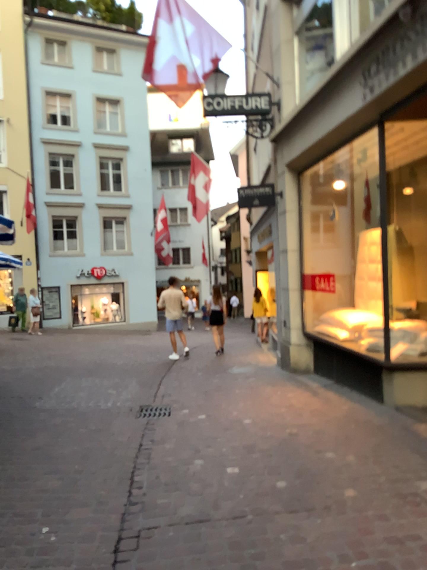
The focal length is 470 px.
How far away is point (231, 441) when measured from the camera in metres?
3.91

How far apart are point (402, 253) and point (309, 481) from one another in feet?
8.28

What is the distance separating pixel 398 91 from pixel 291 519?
132 inches

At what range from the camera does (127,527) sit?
2.65m

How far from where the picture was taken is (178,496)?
299 centimetres

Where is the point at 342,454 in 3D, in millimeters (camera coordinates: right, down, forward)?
(964, 1301, 3471)

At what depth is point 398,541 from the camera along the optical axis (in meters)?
2.34

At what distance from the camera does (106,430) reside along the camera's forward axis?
4.34m

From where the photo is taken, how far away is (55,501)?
9.82ft

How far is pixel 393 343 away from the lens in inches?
181

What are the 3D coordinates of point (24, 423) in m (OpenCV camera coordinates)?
(-1.81, 1.39, 4.50)

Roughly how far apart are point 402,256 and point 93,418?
11.3ft

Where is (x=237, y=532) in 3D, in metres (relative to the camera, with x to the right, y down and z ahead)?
(0.14, 1.37, 2.52)

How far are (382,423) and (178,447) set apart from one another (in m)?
1.78

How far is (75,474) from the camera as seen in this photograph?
339cm

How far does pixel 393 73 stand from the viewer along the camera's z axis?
12.6ft
